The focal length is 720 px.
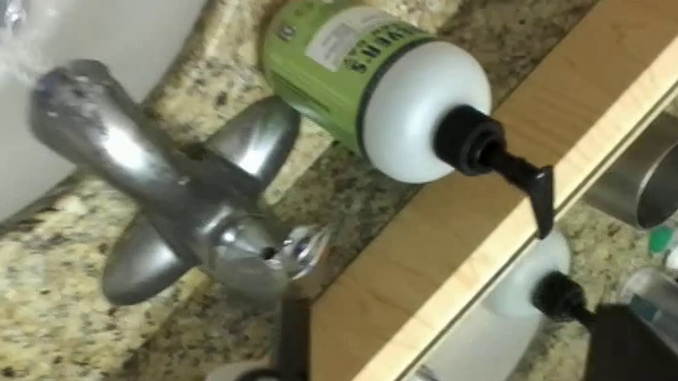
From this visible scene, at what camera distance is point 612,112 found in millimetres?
375

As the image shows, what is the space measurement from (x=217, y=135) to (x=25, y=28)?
11.3 cm

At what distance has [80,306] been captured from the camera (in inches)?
16.36

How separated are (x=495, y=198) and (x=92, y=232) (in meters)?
0.220

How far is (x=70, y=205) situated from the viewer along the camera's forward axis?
38.4 centimetres

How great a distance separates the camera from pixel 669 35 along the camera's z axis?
37.8 cm

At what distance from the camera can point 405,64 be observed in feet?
1.048

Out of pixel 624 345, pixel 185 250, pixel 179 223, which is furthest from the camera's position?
pixel 185 250

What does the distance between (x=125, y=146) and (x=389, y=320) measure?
160 millimetres

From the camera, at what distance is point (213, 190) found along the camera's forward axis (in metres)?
0.355

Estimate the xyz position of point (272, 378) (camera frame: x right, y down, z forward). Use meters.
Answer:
(-0.011, 0.032, 0.120)

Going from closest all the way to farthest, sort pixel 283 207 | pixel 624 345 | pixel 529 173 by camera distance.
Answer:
pixel 624 345, pixel 529 173, pixel 283 207

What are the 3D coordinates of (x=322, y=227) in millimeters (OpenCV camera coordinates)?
(-10, 23, 429)

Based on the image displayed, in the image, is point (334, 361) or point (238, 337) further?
point (238, 337)

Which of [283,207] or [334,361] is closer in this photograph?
[334,361]

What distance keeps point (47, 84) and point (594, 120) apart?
26.1cm

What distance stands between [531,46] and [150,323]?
285 mm

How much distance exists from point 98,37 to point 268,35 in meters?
0.088

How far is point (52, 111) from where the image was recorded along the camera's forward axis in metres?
0.290

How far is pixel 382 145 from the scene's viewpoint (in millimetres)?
329

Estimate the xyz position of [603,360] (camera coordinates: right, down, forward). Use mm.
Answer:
(60, 39, 161)

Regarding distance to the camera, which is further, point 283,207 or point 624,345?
point 283,207

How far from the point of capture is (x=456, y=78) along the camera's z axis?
12.53 inches
